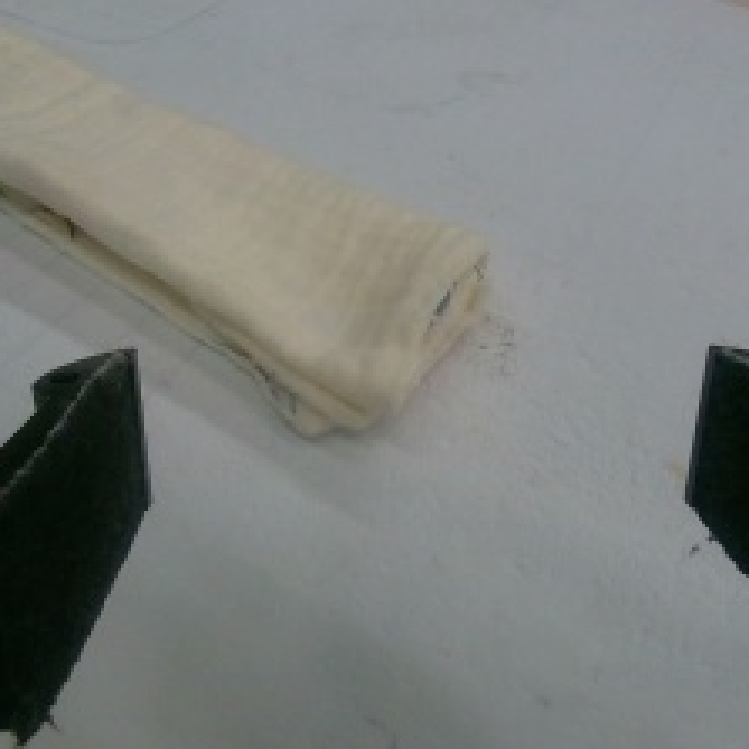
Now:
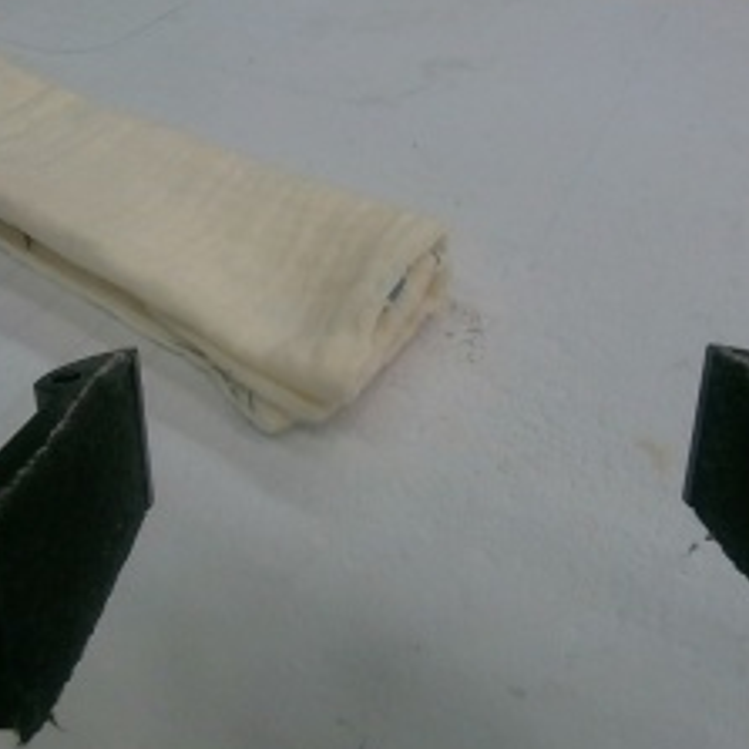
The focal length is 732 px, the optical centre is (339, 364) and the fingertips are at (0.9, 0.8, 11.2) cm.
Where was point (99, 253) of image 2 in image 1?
[152, 251]
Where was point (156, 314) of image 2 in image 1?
[202, 312]
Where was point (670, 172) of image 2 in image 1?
[700, 196]
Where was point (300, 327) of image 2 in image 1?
[346, 336]
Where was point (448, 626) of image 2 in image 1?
[478, 634]
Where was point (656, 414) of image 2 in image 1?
[683, 436]
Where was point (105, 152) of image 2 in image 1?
[154, 148]
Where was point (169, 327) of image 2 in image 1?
[215, 326]
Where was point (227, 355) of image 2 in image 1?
[274, 359]
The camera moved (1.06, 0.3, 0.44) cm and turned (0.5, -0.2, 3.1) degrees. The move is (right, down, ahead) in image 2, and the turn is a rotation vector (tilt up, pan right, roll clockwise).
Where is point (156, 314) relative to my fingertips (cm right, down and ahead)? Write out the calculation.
Same point in image 1: (202, 312)
Lens distortion: small
Corrected for the turn = (202, 312) rotated by (-0.5, 0.2, -3.1) degrees = (202, 326)
Disparity in x = 202 - 156 = 46 px
Pixels from centre = 202 - 339 = -137 px
Depth = (focal length * move right - pixels from centre * move ahead) / disparity = (732 * 1.06 - (-137) * 0.44) / 46 = (775.92 - (-60.28)) / 46 = 836.2 / 46 = 18.2 cm
Right of the camera = (x - centre x) * depth / focal length = (156 - 339) * 18.2 / 732 = -4.5 cm
Down from the camera = (y - centre y) * depth / focal length = (314 - 364) * 18.2 / 732 = -1.2 cm
From the fingertips = (right, down, depth) - fingertips = (-4.5, -1.2, 18.2) - (0.9, 0.8, 11.2) = (-5.4, -2.0, 7.0) cm
Between the fingers? no
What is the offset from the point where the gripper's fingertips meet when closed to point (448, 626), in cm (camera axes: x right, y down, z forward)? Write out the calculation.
Same point in image 1: (478, 634)
Lens distortion: small
Corrected for the turn = (478, 634) rotated by (-0.5, 0.2, -3.1) degrees = (496, 633)
Disparity in x = 496 - 448 = 48 px
Pixels from centre = 496 - 339 = 157 px
Depth = (focal length * move right - pixels from centre * move ahead) / disparity = (732 * 1.06 - 157 * 0.44) / 48 = (775.92 - 69.08) / 48 = 706.84 / 48 = 14.7 cm
Right of the camera = (x - centre x) * depth / focal length = (448 - 339) * 14.7 / 732 = 2.2 cm
Down from the camera = (y - centre y) * depth / focal length = (626 - 364) * 14.7 / 732 = 5.3 cm
From the fingertips = (right, down, depth) - fingertips = (2.2, 5.3, 14.7) - (0.9, 0.8, 11.2) = (1.3, 4.5, 3.5) cm
Between the fingers? no
